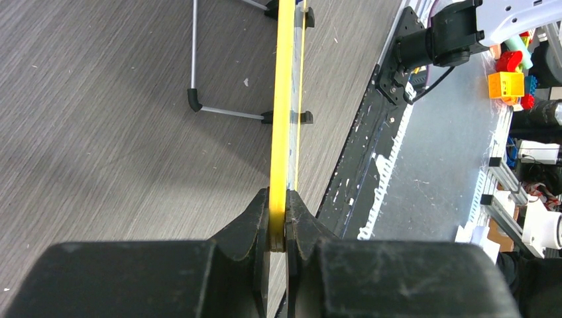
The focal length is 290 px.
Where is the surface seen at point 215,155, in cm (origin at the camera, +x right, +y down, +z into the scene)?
(-7.9, -0.7, 34.3)

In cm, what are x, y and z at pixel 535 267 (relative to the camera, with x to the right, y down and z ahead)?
(88.8, 37.1, 98.6)

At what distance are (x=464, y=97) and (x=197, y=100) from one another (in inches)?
26.28

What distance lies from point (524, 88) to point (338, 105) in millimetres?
753

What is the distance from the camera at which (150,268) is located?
3.2 cm

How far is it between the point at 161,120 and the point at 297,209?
24.8 centimetres

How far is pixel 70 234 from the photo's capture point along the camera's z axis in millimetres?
264

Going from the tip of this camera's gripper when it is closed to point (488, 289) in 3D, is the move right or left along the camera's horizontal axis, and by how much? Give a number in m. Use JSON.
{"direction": "right", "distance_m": 0.026}

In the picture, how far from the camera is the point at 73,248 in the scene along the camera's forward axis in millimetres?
35

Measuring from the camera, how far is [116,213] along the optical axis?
285mm

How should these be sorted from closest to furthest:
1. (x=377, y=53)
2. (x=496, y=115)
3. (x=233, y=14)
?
(x=233, y=14)
(x=377, y=53)
(x=496, y=115)

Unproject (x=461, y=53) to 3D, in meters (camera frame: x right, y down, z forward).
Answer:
(0.281, -0.167, 0.439)

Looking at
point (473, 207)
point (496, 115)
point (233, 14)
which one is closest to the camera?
point (233, 14)

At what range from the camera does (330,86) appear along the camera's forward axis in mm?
450

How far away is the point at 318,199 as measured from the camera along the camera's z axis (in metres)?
0.435

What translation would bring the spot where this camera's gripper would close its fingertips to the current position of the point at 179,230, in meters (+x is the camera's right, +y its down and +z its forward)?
(-0.111, 0.061, 0.170)

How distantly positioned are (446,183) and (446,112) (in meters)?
0.161

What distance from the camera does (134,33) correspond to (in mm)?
294

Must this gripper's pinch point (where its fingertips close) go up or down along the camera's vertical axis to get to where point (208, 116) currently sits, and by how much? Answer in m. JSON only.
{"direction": "up", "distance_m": 0.071}

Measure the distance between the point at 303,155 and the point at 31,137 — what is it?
30.5 centimetres

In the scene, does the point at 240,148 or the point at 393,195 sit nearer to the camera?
the point at 240,148

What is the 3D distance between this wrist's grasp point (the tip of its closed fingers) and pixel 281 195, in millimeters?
36

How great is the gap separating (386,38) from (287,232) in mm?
545

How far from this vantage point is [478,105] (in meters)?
0.748

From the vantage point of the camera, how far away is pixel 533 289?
0.948 meters

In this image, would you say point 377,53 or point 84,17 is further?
point 377,53

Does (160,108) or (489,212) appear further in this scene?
(489,212)
